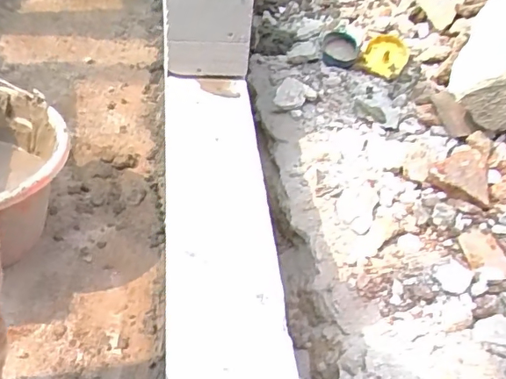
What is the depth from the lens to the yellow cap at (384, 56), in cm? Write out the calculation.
Opposite edges: (360, 56), (409, 56)
Real span parallel to the image plane: about 7.5 cm
Span in the image = 409 - 360 = 49 px
Focal length: about 520 px
Distance = focal length * real span / span in the image = 520 * 7.5 / 49 = 79.6 cm
